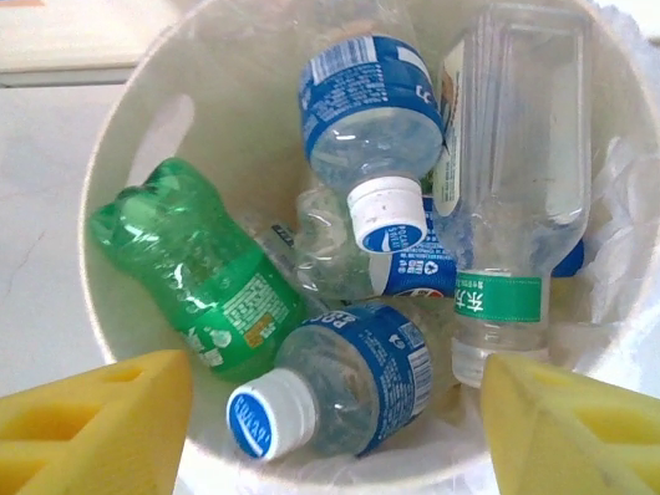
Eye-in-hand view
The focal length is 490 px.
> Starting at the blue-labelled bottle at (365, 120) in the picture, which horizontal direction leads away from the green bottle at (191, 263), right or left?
right
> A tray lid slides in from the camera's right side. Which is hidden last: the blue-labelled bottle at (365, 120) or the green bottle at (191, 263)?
the green bottle
